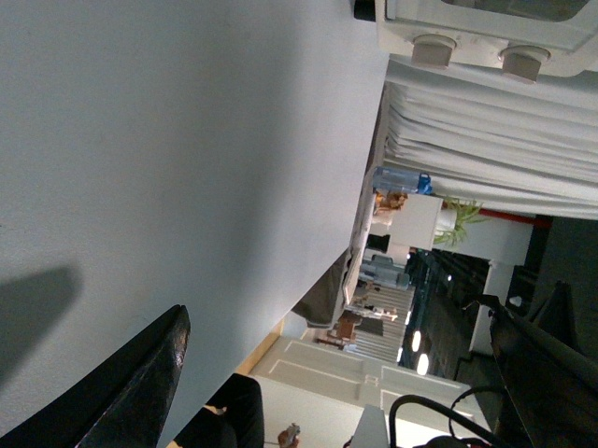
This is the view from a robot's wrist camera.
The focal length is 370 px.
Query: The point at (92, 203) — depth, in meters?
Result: Approximately 0.102 m.
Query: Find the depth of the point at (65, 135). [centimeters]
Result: I'd estimate 9.0 cm.
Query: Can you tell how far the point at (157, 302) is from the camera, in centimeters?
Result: Maybe 14.6 cm.
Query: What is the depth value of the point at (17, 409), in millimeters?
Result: Close to 88 mm.
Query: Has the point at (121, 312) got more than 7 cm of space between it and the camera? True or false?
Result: True
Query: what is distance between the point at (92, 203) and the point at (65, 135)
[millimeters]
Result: Looks like 20 mm.
